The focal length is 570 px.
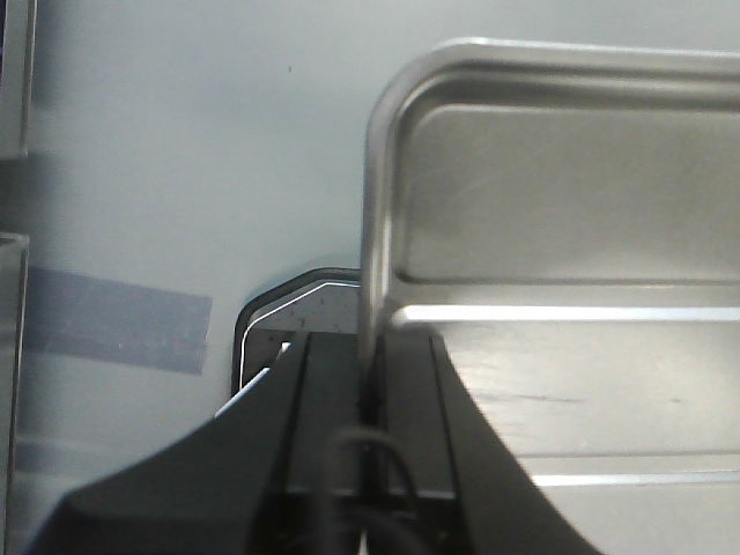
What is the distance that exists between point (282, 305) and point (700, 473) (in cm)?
79.1

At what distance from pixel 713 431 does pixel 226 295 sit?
88.2 centimetres

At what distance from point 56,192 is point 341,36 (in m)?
0.561

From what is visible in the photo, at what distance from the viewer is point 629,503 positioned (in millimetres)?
184

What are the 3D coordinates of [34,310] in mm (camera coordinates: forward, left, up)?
(1241, 696, -126)

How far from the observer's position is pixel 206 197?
0.916 m

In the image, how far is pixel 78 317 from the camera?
38.85 inches

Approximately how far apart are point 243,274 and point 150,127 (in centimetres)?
27.8

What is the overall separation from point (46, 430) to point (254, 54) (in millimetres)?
973

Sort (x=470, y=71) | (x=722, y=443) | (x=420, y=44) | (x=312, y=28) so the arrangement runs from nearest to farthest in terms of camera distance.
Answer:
(x=470, y=71) < (x=722, y=443) < (x=312, y=28) < (x=420, y=44)

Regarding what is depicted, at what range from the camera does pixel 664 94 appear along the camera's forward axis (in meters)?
0.139

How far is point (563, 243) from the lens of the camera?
14.4cm

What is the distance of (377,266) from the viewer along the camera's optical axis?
0.462 feet

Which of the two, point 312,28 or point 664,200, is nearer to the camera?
point 664,200

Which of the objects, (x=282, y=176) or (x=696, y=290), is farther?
(x=282, y=176)

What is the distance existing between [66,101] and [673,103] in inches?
40.95

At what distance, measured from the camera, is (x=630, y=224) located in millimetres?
146

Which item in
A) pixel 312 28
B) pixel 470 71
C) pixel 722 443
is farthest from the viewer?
pixel 312 28

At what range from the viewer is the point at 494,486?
7.5 cm

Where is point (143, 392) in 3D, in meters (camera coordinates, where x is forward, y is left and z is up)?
(0.988, 0.366, -0.242)

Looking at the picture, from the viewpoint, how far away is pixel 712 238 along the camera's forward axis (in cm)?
15.6

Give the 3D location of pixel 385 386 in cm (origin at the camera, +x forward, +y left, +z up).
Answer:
(10.6, -0.5, -2.5)
